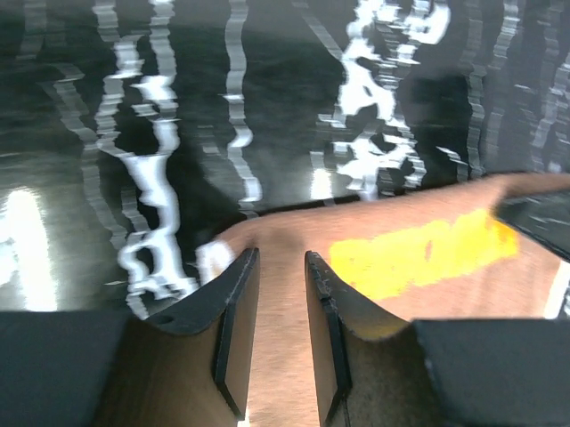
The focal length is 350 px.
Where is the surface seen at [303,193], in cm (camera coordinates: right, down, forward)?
(0.8, -1.1, 16.0)

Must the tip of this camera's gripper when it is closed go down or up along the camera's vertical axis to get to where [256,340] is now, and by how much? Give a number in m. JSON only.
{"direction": "down", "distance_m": 0.037}

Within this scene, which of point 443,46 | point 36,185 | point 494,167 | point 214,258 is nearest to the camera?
point 36,185

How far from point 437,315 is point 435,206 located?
0.07 metres

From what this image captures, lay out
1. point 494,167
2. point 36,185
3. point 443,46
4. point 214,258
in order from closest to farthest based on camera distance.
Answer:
1. point 36,185
2. point 214,258
3. point 443,46
4. point 494,167

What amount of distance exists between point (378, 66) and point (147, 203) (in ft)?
0.39

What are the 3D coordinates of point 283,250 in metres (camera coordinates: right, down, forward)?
(-0.001, 0.015, 0.156)

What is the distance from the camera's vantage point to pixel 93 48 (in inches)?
4.51

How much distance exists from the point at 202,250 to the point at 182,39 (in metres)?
0.08

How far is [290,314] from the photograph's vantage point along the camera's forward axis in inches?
6.45

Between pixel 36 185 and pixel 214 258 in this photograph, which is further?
pixel 214 258

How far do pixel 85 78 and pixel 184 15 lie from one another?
0.136 feet

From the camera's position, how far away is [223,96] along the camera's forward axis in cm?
13.5

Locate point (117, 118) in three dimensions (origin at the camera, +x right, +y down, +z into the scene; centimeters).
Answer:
(-6.0, -3.5, 12.2)

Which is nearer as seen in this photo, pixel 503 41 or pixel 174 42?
pixel 174 42

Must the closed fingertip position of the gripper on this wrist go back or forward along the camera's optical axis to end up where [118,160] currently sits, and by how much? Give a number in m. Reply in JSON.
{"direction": "back", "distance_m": 0.024}

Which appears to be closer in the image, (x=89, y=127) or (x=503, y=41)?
(x=89, y=127)

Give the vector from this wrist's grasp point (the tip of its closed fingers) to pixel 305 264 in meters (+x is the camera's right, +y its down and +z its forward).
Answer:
(0.010, 0.002, 0.003)

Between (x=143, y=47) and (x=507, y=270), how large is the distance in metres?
0.24

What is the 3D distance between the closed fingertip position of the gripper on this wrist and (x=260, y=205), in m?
0.03

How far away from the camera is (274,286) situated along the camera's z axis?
0.519ft

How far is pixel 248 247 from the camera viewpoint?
0.15 meters

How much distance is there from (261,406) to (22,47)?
17.3cm

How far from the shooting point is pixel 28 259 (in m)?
0.12

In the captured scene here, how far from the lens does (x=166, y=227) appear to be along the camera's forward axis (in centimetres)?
13.7

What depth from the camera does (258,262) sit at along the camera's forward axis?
0.469 feet

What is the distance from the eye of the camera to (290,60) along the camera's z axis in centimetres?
14.3
